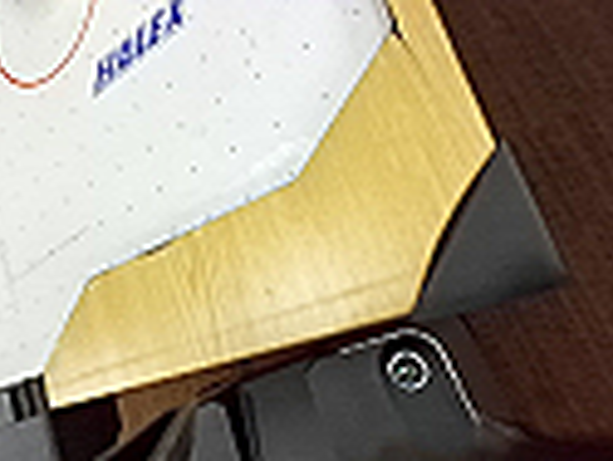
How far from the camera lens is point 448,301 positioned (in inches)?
8.84

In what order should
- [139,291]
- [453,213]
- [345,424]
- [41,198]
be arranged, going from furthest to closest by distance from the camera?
[345,424] > [41,198] > [139,291] > [453,213]

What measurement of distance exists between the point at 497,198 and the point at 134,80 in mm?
208

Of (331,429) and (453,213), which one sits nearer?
(453,213)

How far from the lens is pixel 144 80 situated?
0.25 meters

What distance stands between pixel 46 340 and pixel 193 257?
0.15 meters

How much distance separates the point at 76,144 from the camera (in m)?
0.28

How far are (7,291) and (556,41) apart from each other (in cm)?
91.5

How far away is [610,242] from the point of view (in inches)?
31.07

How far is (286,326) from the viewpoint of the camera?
19.3cm

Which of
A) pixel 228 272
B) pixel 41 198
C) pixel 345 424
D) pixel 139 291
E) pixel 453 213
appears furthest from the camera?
pixel 345 424

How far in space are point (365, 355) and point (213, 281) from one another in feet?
1.72

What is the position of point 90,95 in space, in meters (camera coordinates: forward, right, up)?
(0.273, -0.138, 0.087)

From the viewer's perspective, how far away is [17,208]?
12.07 inches

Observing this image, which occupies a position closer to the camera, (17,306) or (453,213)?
(453,213)

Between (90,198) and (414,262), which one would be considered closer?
(414,262)

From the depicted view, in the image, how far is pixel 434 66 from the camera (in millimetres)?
165

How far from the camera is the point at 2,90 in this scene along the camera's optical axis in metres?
0.32

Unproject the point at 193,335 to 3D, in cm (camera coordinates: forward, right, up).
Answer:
(21.6, -5.6, -5.3)

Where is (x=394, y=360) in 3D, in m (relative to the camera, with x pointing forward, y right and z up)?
(0.654, 0.126, -0.189)

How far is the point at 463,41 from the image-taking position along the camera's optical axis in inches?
34.95

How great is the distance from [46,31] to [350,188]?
26.2 cm

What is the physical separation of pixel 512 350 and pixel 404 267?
0.79 m
